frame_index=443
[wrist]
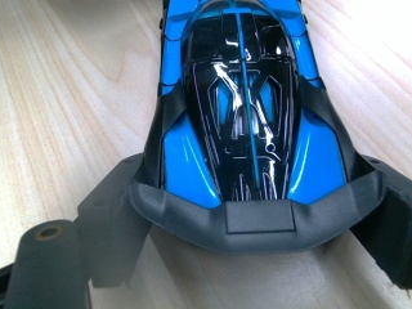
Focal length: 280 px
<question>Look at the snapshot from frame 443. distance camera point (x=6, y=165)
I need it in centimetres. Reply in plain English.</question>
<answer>The range from the camera to point (x=6, y=165) is 12.0 centimetres.</answer>
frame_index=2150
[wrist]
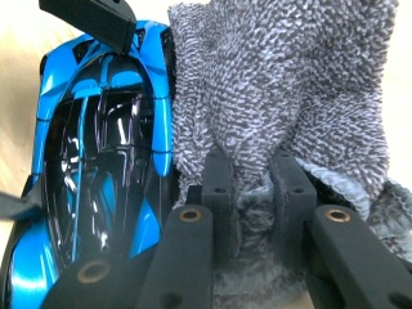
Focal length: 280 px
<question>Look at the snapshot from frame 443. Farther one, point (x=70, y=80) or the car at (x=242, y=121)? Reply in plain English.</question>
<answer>Out of point (x=70, y=80) and the car at (x=242, y=121), the one further from the camera is point (x=70, y=80).</answer>
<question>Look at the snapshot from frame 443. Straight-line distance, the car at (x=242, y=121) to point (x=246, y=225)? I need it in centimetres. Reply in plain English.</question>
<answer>distance from the car at (x=242, y=121) to point (x=246, y=225) is roughly 3.4 centimetres</answer>
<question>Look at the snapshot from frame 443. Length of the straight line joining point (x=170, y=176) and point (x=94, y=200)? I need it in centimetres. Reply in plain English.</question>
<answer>Taking depth into account, point (x=170, y=176) and point (x=94, y=200) are 1.9 centimetres apart.</answer>
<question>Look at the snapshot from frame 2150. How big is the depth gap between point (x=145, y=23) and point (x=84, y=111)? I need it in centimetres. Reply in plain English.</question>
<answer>How much farther point (x=145, y=23) is than point (x=84, y=111) from the camera: 3.4 centimetres.</answer>
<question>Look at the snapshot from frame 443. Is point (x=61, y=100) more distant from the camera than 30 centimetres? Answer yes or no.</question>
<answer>No.</answer>
